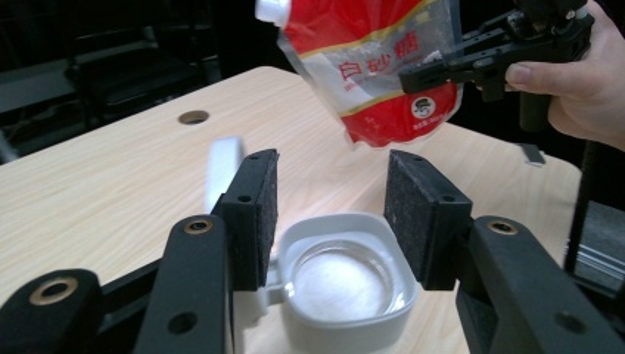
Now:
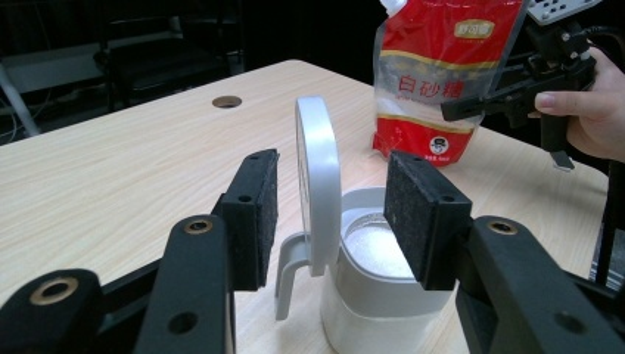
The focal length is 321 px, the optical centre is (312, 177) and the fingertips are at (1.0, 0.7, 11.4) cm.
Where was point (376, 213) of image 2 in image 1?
[330, 240]
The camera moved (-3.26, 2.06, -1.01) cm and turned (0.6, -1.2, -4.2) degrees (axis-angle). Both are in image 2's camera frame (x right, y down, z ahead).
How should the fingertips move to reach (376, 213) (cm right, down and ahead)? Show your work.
In image 1: (330, 240)
Lens distortion: small
Without the rotation = (330, 240) rotated by (-0.6, 1.2, 4.2) degrees = (332, 245)
Disparity in x = 332 - 376 = -44 px
Pixels from centre = 332 - 312 = 20 px
Depth = (focal length · move right - pixels from centre · move ahead) / disparity = (321 · (-3.26) - 20 · (-1.01)) / (-44) = (-1046.46 - (-20.2)) / (-44) = -1026.26 / (-44) = 23.3 cm
Right of the camera = (x - centre x) · depth / focal length = (376 - 312) · 23.3 / 321 = 4.6 cm
Down from the camera = (y - centre y) · depth / focal length = (213 - 177) · 23.3 / 321 = 2.6 cm
From the fingertips = (right, down, depth) - fingertips = (4.6, 2.6, 23.3) - (1.0, 0.7, 11.4) = (3.6, 1.9, 11.9) cm
Between the fingers? no
